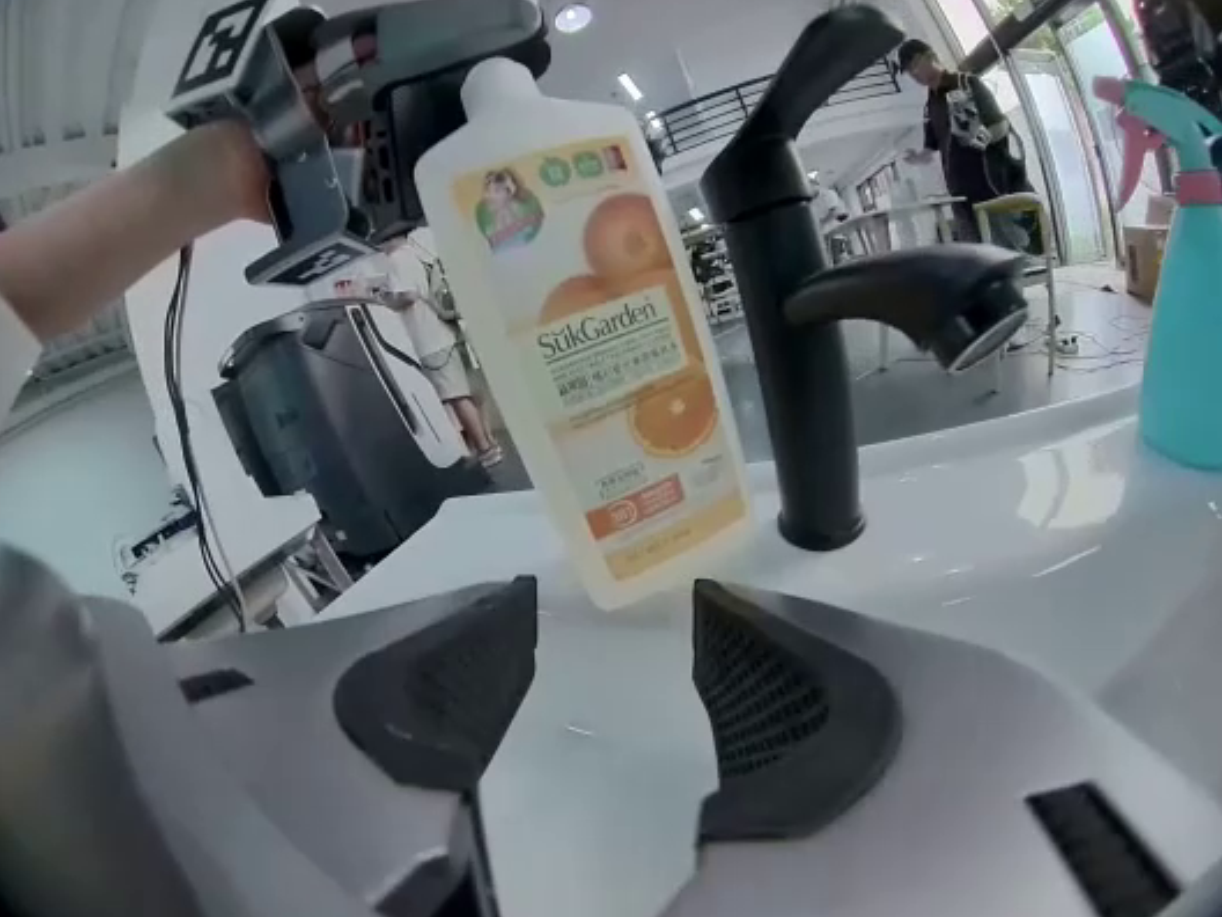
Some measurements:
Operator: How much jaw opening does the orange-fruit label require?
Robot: 7.4 cm.
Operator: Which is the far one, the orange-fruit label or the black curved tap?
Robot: The orange-fruit label.
